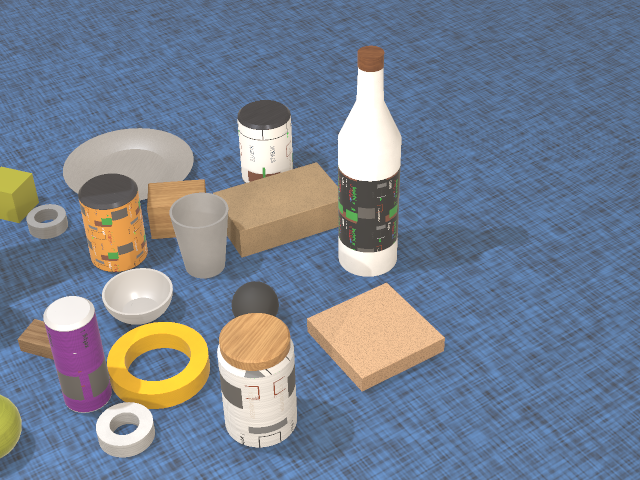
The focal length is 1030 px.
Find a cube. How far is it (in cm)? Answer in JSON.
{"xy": [16, 194], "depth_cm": 139.0}
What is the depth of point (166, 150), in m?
1.527
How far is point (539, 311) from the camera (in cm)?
125.6
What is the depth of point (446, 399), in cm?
114.8
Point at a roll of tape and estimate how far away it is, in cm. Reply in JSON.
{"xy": [45, 215], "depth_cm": 141.0}
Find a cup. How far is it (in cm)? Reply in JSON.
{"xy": [204, 240], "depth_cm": 126.5}
